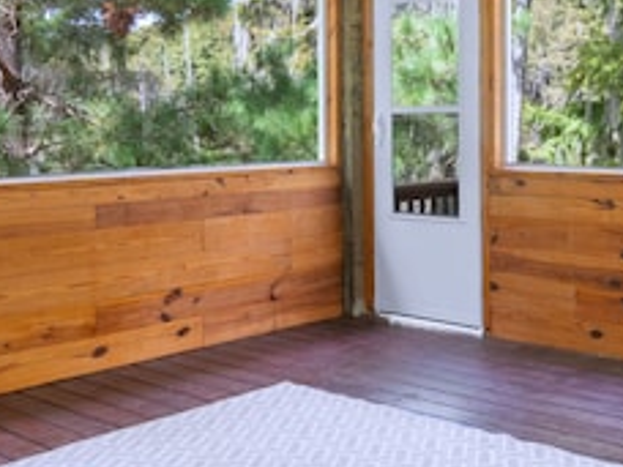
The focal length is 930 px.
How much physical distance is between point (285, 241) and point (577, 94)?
1.81m

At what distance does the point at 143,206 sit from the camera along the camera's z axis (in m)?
4.72

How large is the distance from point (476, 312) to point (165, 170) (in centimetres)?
177

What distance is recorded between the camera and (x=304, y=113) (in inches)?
215

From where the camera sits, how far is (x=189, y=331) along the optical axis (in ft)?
16.2

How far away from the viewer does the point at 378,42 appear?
538 cm

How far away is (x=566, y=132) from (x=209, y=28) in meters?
1.95

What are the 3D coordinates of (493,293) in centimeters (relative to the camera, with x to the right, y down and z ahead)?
(97, 32, 493)

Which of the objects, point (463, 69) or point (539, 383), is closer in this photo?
point (539, 383)

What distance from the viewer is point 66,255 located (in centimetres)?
448

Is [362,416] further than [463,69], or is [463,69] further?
[463,69]

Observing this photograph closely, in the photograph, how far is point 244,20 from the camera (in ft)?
16.9

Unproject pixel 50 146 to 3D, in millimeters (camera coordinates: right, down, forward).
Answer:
(-1145, -413, 4499)

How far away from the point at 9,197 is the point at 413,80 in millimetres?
2165

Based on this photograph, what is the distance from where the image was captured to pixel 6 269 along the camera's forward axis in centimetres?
431

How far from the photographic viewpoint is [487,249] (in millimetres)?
4942

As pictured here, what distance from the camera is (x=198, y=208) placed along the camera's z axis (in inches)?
194

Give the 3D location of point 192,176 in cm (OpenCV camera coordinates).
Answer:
(-57, -30, 489)

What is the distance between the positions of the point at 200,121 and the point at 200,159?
0.20 meters

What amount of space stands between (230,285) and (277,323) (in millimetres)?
382
